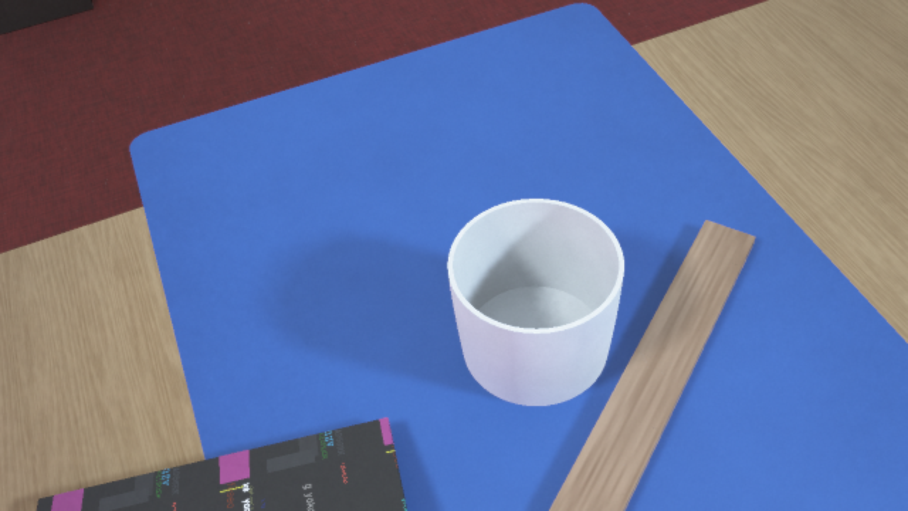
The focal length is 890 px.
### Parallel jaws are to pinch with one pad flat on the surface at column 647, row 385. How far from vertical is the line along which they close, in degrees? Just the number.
0

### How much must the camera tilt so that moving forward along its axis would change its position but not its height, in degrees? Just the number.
49

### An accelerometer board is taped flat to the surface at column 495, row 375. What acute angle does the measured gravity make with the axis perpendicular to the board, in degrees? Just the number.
86

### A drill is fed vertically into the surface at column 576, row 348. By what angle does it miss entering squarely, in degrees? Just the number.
88

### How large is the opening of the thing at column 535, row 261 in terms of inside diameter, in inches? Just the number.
2.8

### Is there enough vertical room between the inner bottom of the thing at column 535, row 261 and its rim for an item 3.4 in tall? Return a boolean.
false

